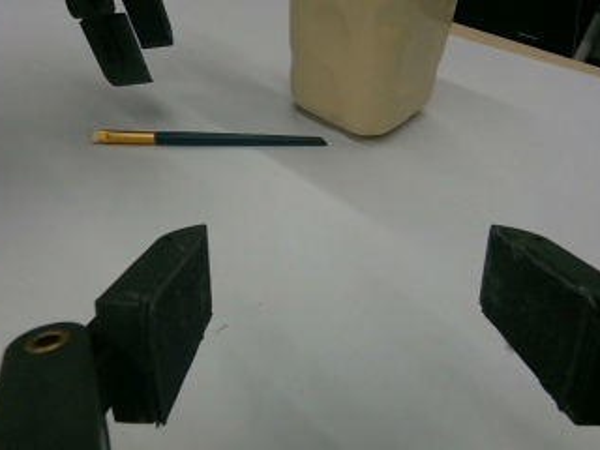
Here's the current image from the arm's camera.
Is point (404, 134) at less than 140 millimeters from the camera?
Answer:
No.
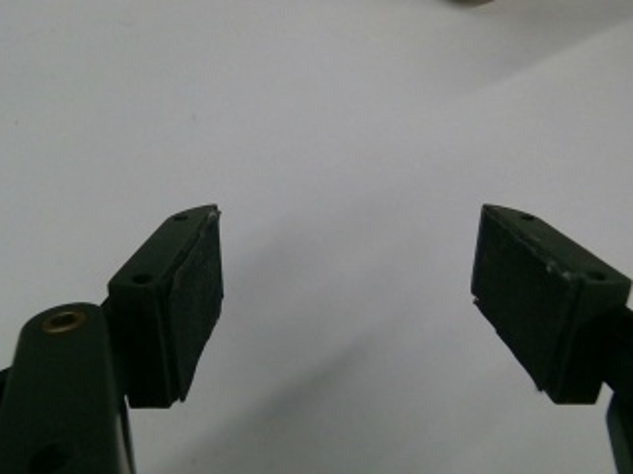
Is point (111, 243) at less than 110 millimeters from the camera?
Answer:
No.
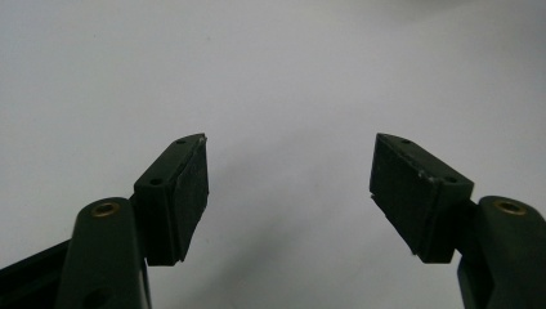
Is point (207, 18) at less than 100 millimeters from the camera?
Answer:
No.
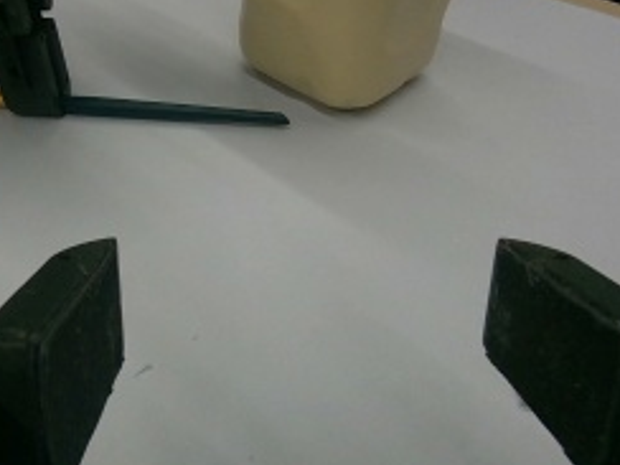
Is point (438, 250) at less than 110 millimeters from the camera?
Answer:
No.
